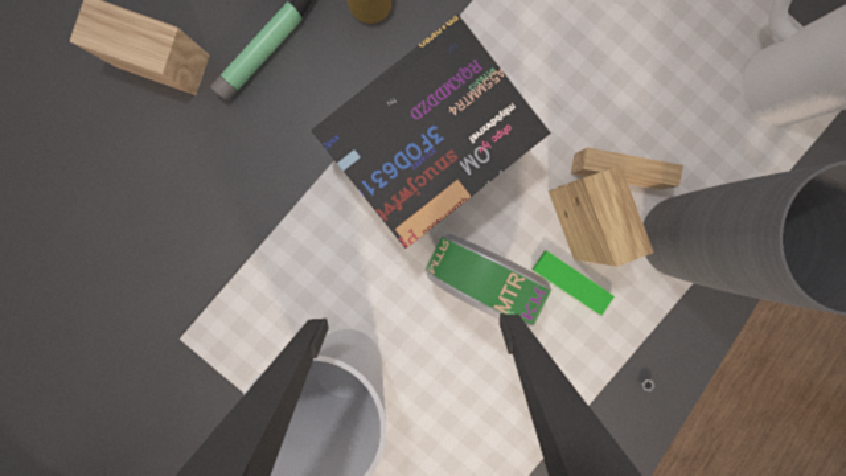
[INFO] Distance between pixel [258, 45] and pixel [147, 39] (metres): 0.07 meters
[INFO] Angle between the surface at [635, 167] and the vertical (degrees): 90°
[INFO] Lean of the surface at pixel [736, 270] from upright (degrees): 1°
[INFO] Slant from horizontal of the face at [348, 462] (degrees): 82°
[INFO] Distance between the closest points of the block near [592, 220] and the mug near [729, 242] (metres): 0.03 meters
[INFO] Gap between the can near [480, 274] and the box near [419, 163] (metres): 0.01 meters
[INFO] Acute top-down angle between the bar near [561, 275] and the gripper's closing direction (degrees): 35°
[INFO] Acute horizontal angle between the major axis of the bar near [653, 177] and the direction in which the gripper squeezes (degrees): 12°
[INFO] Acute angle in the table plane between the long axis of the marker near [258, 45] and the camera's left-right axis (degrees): 48°
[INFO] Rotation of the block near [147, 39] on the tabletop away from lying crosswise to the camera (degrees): 19°
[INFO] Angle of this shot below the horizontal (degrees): 89°
